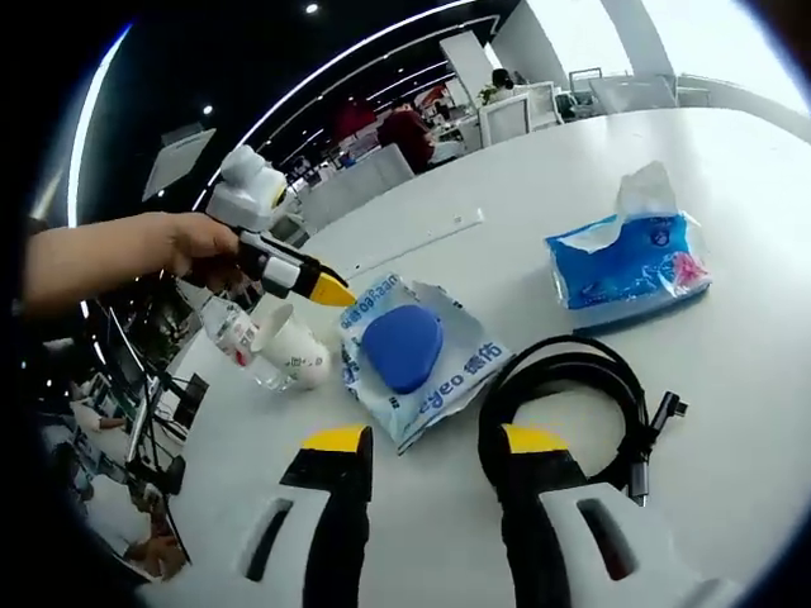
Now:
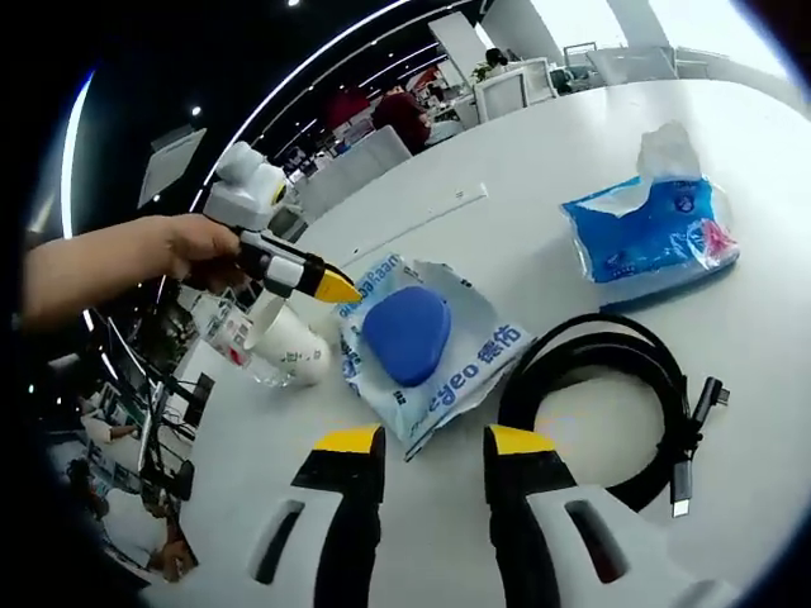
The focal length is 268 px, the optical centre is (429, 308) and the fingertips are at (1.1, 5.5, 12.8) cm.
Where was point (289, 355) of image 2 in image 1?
[293, 360]
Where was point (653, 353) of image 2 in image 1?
[617, 370]
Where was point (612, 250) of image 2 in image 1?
[587, 280]
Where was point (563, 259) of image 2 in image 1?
[543, 287]
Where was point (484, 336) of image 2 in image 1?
[471, 351]
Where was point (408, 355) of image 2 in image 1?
[403, 365]
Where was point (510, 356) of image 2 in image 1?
[491, 369]
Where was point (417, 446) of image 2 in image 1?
[408, 442]
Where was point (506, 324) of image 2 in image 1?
[490, 342]
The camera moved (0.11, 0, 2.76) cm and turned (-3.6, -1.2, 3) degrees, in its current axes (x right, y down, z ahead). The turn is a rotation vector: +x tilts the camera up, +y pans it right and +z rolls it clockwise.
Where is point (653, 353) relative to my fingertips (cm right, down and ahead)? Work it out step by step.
Match in image 1: (617, 370)
Lens distortion: too large to triangulate
Depth ~ 10.8 cm
Right of the camera ~ 12.4 cm
Down from the camera ~ 2.5 cm
From the fingertips = (right, down, depth) - fingertips = (12.4, 2.5, 10.8) - (1.1, 5.5, 12.8) = (11.3, -3.0, -2.0) cm
Is that point where the fingertips would close? no
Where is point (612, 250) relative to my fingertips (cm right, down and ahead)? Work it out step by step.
Match in image 1: (587, 280)
Lens distortion: too large to triangulate
Depth ~ 14.1 cm
Right of the camera ~ 11.8 cm
Down from the camera ~ -3.8 cm
From the fingertips = (right, down, depth) - fingertips = (11.8, -3.8, 14.1) - (1.1, 5.5, 12.8) = (10.7, -9.3, 1.3) cm
Is that point where the fingertips would close? no
